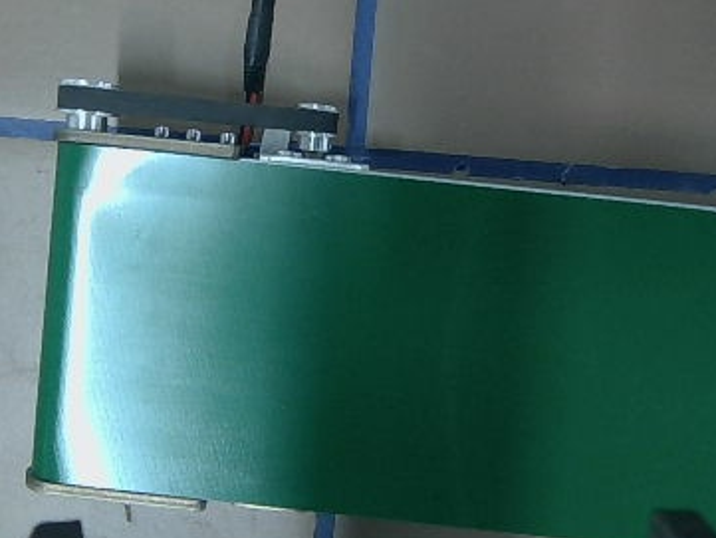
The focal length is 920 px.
3D distance between pixel (564, 392) and pixel (272, 483): 5.1 inches
estimated 3D distance, pixel (320, 54) to pixel (183, 437): 7.6 inches
viewer distance to pixel (564, 392): 15.9 inches
pixel (183, 437) depth from viewpoint: 15.7 inches
pixel (596, 465) distance to camera: 16.1 inches
direct distance pixel (647, 104)–pixel (423, 394): 7.3 inches
depth at pixel (647, 104): 18.1 inches
